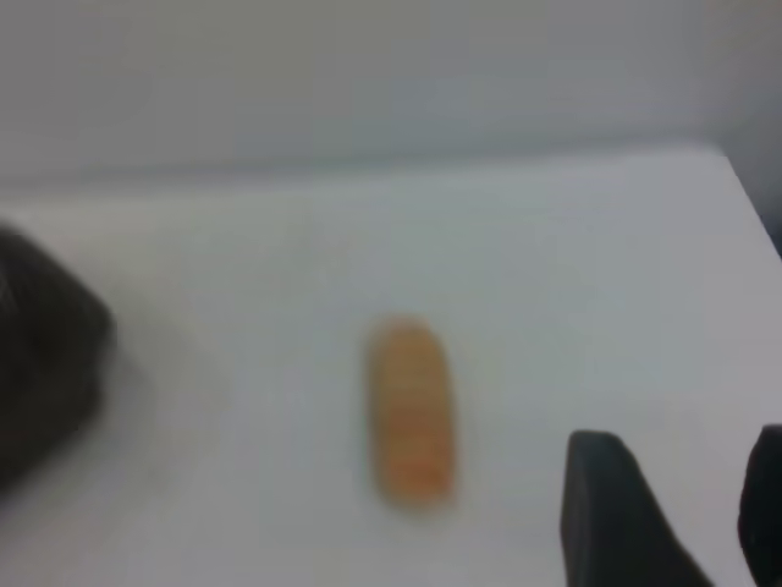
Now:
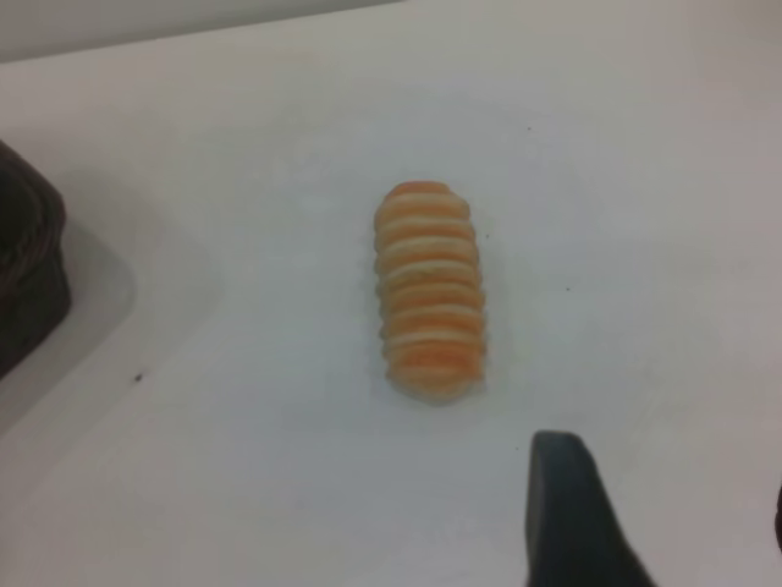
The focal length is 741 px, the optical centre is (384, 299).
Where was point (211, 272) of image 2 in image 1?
[228, 391]
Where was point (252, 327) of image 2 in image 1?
[260, 439]
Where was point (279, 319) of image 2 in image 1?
[284, 434]
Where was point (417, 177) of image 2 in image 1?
[405, 321]
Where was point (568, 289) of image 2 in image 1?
[528, 419]
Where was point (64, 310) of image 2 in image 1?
[96, 414]
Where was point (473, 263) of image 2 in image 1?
[450, 393]
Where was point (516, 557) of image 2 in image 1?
out of view
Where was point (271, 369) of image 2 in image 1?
[275, 476]
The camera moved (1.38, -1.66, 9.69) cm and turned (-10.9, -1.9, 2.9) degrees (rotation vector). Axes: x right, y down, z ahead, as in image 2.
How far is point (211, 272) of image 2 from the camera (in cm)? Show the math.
In image 1: (228, 391)
Lens distortion: small
Corrected for the turn = (228, 391) rotated by (10.9, 1.9, -2.9) degrees = (256, 256)
Disparity in x = 256 - 211 = 45 px
Pixels from centre = 256 - 384 = -128 px
Depth = (focal length * move right - pixels from centre * move ahead) / disparity = (741 * 1.38 - (-128) * 9.69) / 45 = (1022.58 - (-1240.32)) / 45 = 2262.9 / 45 = 50.3 cm
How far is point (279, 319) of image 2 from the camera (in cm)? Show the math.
In image 1: (284, 434)
Lens distortion: small
Corrected for the turn = (284, 434) rotated by (10.9, 1.9, -2.9) degrees = (314, 296)
Disparity in x = 314 - 279 = 35 px
Pixels from centre = 314 - 384 = -70 px
Depth = (focal length * move right - pixels from centre * move ahead) / disparity = (741 * 1.38 - (-70) * 9.69) / 35 = (1022.58 - (-678.3)) / 35 = 1700.88 / 35 = 48.6 cm
